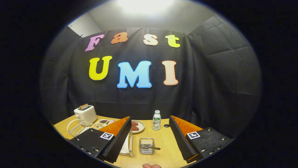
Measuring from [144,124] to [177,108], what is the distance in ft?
1.373

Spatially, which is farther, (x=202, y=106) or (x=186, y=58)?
(x=186, y=58)

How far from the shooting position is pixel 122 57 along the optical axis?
710 millimetres

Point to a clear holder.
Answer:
[130, 147]

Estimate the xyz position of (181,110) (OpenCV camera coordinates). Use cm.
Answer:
(33.9, 31.0, 78.2)

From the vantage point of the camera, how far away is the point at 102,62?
68.6 centimetres

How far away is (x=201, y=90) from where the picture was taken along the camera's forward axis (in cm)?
68.1

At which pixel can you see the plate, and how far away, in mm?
(138, 126), 552 mm

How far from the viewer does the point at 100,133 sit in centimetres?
6.1

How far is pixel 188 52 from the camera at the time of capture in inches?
30.49

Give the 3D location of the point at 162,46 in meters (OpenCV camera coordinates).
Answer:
(0.126, -0.543, 0.753)

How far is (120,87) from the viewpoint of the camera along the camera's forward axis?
713 mm

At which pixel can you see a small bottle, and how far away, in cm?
(157, 120), 49.1 cm

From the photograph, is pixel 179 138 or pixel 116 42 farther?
pixel 116 42

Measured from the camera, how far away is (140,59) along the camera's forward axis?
726mm

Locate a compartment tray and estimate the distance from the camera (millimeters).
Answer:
[103,121], 544 millimeters

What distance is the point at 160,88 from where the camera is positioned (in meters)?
0.744

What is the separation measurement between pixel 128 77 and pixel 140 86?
0.157 m

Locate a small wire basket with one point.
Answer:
(146, 146)

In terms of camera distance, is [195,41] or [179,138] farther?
[195,41]

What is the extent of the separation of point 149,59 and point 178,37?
1.969 ft

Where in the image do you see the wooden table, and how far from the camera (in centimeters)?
(165,142), 35.0 centimeters

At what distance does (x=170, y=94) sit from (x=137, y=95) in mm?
331
